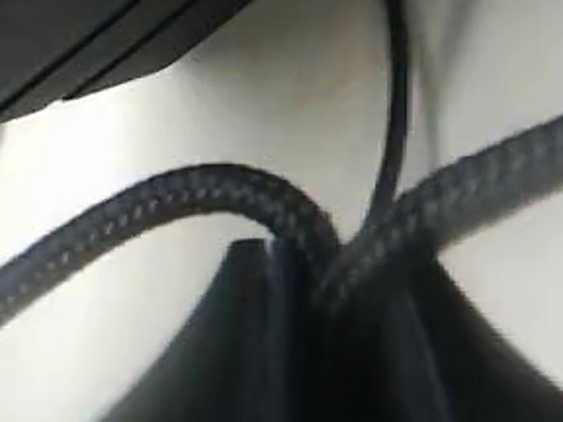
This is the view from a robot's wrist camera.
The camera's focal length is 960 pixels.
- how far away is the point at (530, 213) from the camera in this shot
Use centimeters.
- 26.1 cm
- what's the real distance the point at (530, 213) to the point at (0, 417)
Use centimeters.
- 25.0 cm
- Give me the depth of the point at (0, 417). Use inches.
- 16.3 in
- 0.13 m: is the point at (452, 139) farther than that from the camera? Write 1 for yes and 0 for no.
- 1
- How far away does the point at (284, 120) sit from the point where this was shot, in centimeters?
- 32.3 cm
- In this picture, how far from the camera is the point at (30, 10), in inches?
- 7.9 in
